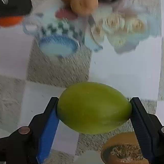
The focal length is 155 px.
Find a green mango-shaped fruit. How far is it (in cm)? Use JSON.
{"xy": [93, 107], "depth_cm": 9.5}
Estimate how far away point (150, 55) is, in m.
0.140
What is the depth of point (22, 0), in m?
0.102
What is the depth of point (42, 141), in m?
0.069
